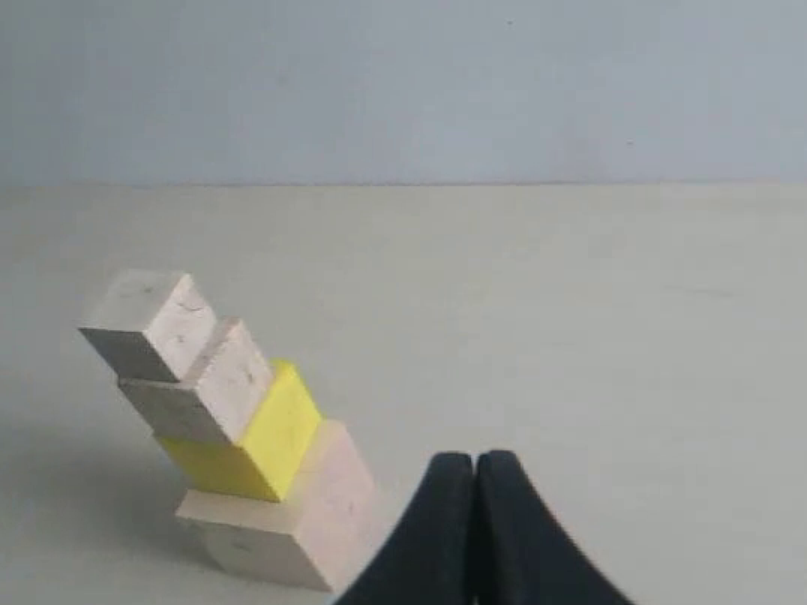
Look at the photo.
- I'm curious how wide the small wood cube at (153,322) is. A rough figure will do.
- about 2 inches
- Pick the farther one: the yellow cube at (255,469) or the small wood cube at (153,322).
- the yellow cube
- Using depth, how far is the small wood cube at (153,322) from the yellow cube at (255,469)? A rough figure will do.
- about 4 inches
